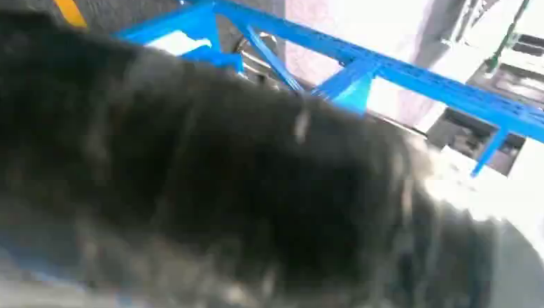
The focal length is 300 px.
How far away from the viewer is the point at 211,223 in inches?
2.80

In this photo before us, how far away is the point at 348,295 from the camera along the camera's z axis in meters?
0.070

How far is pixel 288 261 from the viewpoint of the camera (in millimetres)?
70

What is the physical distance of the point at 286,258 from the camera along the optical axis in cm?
7.0

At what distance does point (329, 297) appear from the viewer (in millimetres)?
70
